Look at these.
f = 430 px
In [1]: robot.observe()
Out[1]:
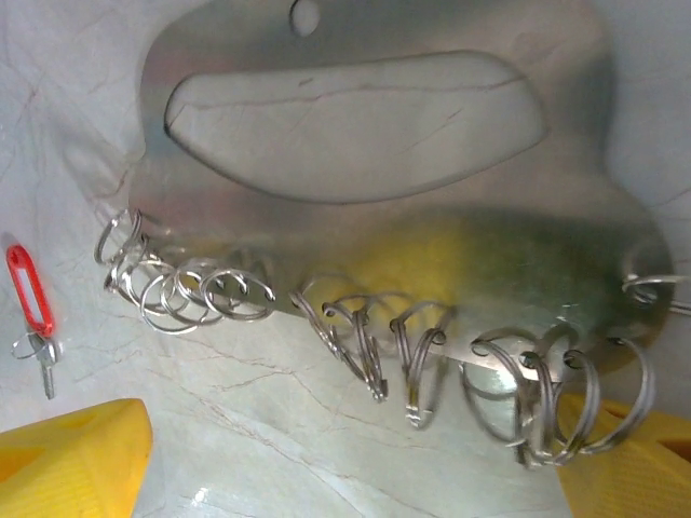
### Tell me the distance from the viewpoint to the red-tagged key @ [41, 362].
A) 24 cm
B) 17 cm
A) 24 cm

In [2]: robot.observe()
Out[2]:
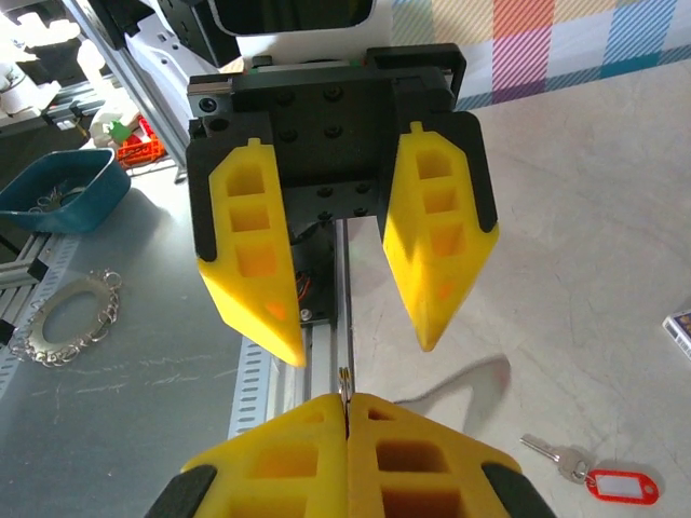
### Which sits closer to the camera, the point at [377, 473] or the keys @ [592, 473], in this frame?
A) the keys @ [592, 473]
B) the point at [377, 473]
B) the point at [377, 473]

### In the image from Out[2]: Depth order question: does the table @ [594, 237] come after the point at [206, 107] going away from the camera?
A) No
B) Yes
B) Yes

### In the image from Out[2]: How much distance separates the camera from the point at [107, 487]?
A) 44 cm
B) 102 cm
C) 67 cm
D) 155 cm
A) 44 cm

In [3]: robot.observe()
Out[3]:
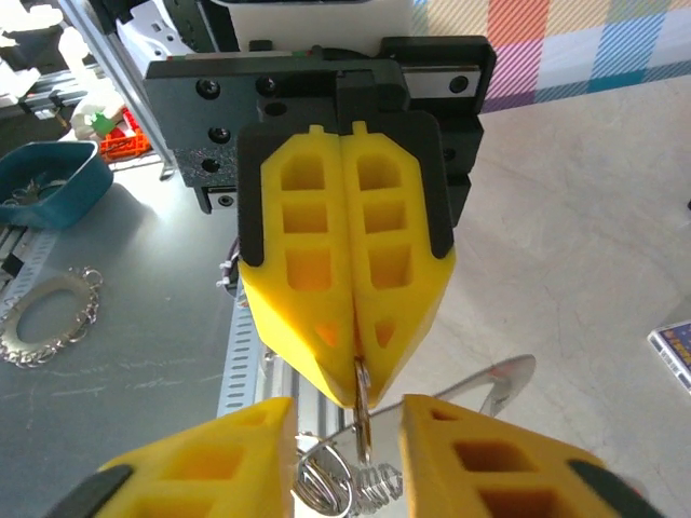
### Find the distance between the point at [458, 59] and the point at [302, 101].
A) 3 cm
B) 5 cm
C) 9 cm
B) 5 cm

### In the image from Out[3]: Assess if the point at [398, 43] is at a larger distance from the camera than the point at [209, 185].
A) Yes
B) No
B) No

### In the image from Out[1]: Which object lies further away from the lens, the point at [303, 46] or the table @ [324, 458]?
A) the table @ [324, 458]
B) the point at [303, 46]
A) the table @ [324, 458]

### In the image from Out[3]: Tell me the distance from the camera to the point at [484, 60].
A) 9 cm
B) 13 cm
B) 13 cm

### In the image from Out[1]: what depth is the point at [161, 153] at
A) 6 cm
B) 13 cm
B) 13 cm

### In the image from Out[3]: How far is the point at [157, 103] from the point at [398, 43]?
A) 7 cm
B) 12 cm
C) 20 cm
A) 7 cm

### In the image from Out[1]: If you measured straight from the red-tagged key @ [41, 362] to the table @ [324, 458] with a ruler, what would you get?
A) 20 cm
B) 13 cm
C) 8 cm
A) 20 cm

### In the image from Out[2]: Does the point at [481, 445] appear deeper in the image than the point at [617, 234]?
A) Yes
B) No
B) No

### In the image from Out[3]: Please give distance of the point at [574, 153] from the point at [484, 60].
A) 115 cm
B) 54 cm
B) 54 cm

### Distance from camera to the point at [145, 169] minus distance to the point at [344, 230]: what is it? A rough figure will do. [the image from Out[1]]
3 cm

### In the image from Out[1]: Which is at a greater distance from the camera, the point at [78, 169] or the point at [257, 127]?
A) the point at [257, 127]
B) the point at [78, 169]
B) the point at [78, 169]

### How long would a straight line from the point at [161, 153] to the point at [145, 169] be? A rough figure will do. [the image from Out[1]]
1 cm

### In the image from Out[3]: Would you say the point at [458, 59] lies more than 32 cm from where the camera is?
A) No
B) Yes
A) No

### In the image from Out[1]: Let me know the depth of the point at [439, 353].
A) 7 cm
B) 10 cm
B) 10 cm

